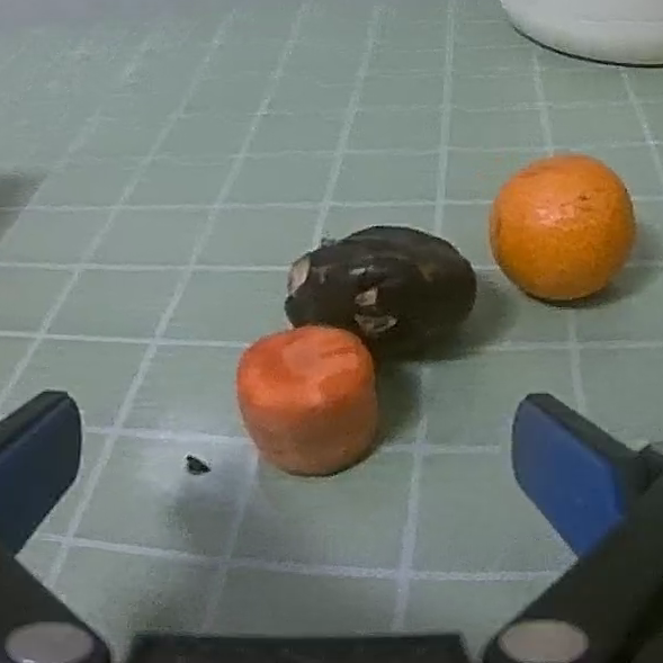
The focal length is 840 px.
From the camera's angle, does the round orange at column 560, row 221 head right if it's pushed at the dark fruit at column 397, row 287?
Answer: no
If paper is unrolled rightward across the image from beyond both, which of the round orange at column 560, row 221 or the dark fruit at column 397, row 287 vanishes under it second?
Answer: the round orange
